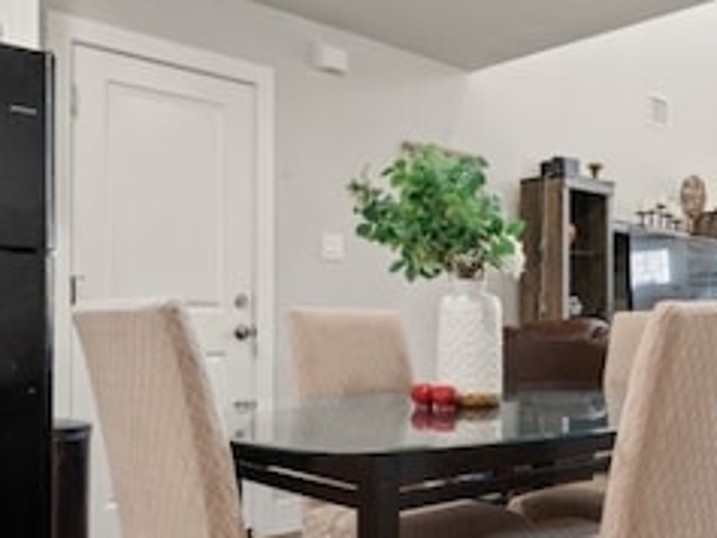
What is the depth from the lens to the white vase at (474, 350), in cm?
216.8
